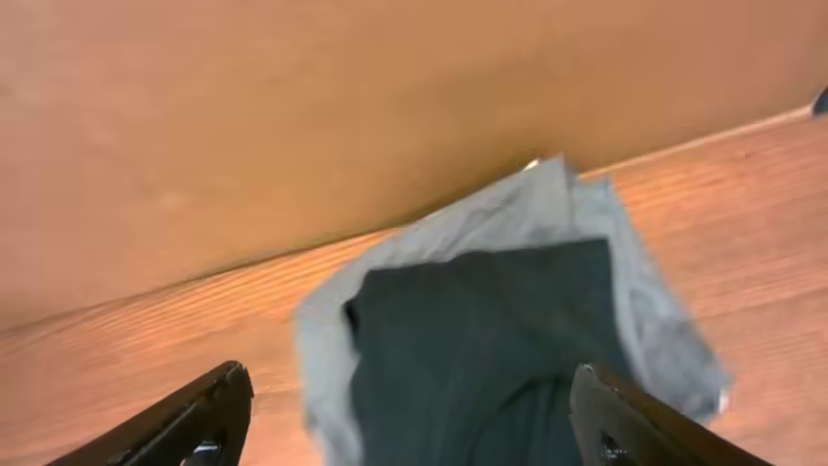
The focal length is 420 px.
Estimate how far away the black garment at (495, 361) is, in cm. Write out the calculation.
Real span ≈ 18.8 cm
Edge pixels: (353, 376), (621, 348)
Span in the image = √((621 − 353)² + (376 − 348)²) = 269 px
Distance from the camera = focal length × real span / span in the image = 420 × 18.8 / 269 = 29.4 cm
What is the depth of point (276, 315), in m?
0.461
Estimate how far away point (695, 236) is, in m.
0.395
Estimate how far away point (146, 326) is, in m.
0.496
